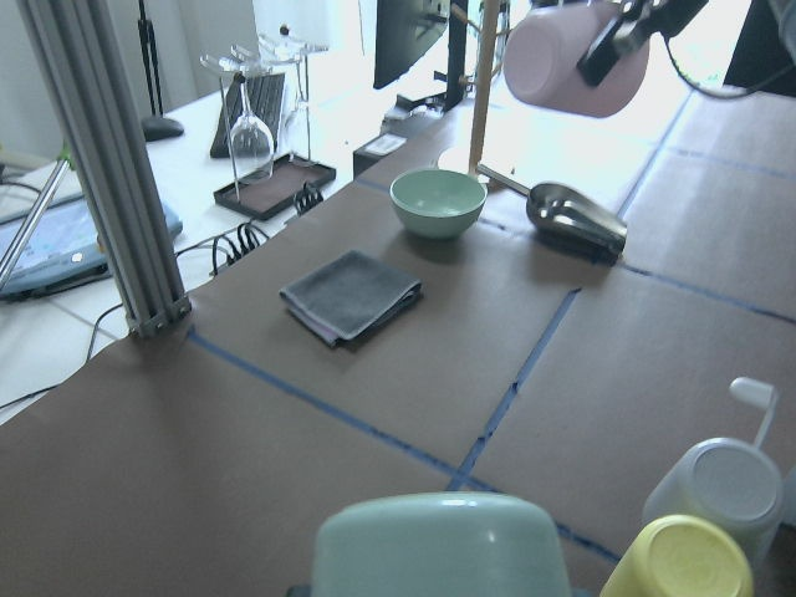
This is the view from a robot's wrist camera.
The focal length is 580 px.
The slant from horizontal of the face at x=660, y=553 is 5°.
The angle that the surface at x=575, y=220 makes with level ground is 10°.
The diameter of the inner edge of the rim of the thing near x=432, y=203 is 5 inches.
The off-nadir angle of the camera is 51°.
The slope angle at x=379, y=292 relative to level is 3°.
